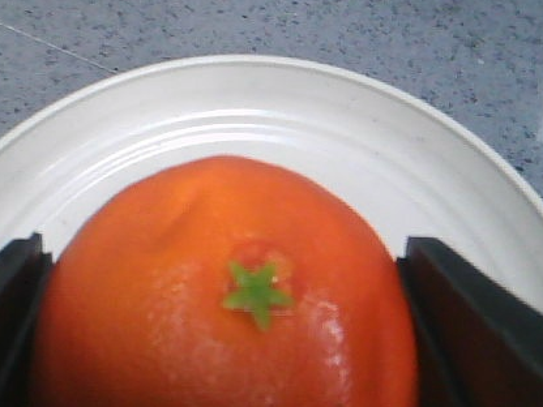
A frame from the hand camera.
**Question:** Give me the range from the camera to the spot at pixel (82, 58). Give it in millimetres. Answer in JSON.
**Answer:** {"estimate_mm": 259}

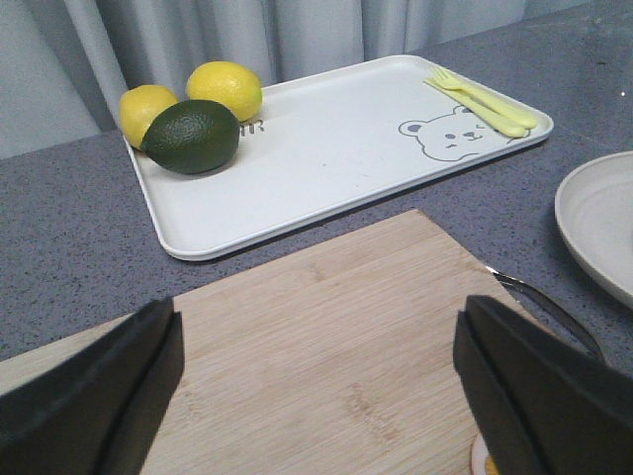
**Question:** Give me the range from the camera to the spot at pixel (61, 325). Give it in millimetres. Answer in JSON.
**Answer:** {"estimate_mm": 323}

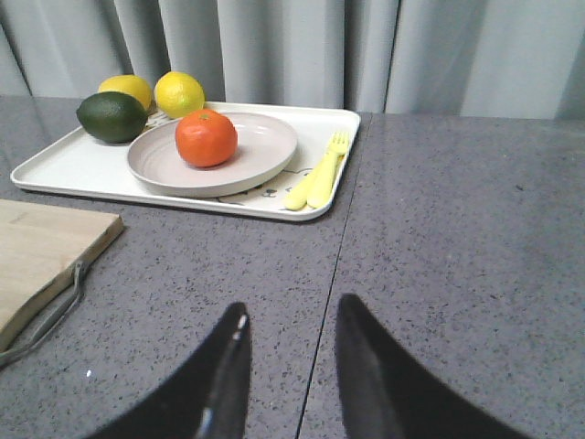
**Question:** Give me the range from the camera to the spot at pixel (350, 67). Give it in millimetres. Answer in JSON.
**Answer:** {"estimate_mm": 663}

